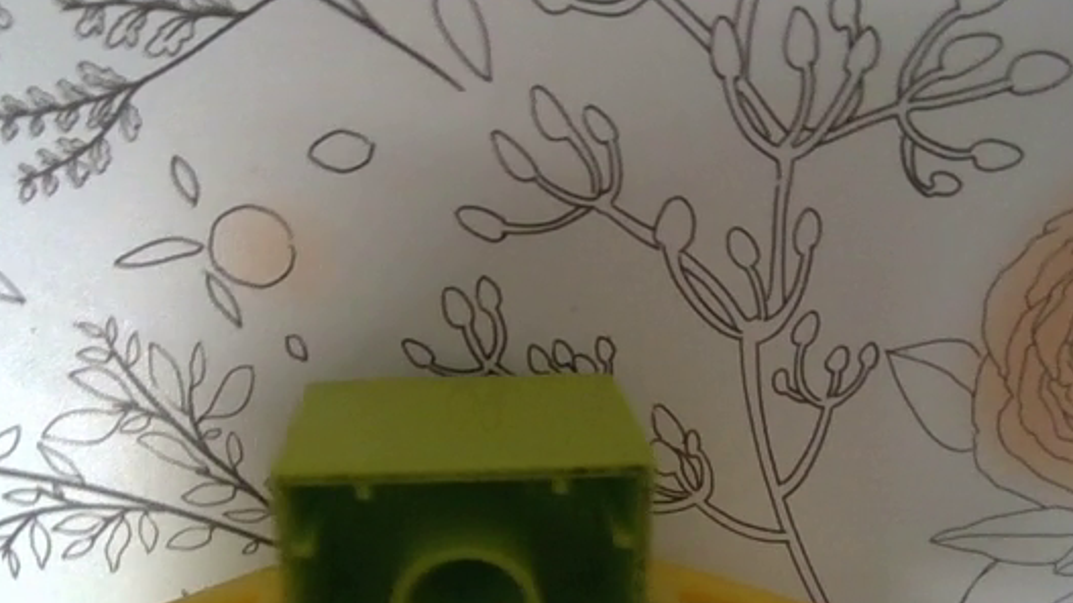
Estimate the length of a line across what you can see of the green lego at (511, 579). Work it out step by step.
True size ≈ 3.2 cm
Endpoints: (286, 579), (644, 579)
Size in pixels = 644 - 286 = 358 px
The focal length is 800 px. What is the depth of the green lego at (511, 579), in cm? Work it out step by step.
Distance = focal length × true size / size in pixels = 800 × 3.2 / 358 = 7.2 cm
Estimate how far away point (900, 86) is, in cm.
7.8
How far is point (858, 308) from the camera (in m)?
0.08
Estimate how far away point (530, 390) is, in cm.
8.2
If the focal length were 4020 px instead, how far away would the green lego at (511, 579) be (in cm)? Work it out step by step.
Distance = focal length × true size / size in pixels = 4020 × 3.2 / 358 = 35.9 cm
